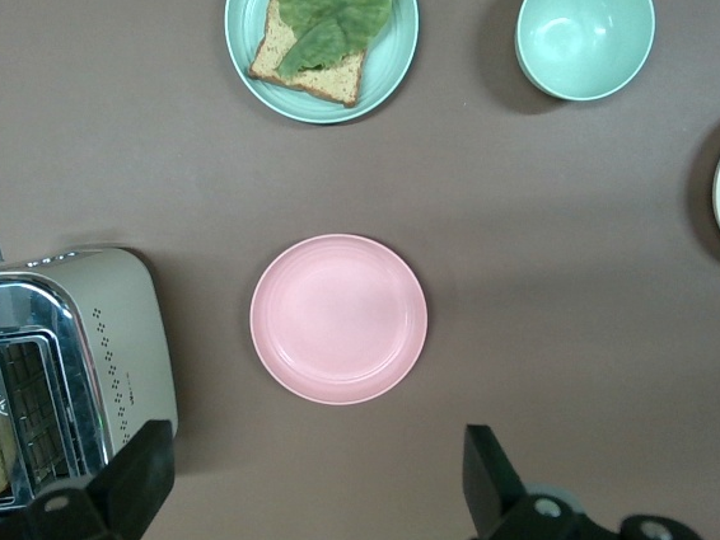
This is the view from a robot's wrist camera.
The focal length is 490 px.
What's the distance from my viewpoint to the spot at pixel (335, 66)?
50cm
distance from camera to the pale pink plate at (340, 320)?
57cm
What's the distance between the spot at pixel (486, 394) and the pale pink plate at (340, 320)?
20cm
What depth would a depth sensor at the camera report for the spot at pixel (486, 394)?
59cm
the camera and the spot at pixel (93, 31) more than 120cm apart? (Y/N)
N
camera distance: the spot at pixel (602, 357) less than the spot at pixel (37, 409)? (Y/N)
N
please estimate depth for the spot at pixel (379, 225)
56cm
